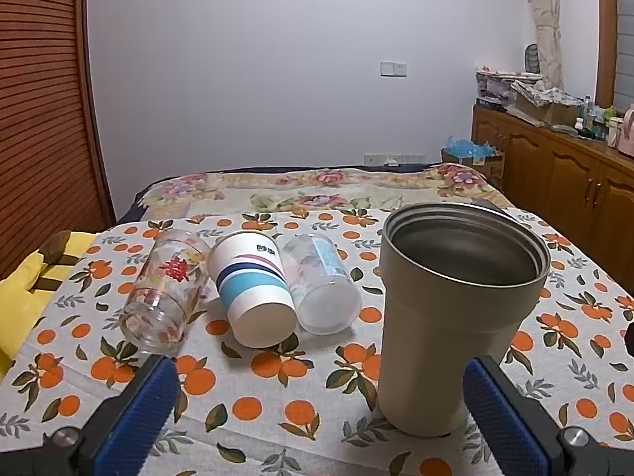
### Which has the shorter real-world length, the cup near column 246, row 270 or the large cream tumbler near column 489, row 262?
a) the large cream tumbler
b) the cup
b)

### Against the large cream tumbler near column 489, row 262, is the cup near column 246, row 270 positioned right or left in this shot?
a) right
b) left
b)

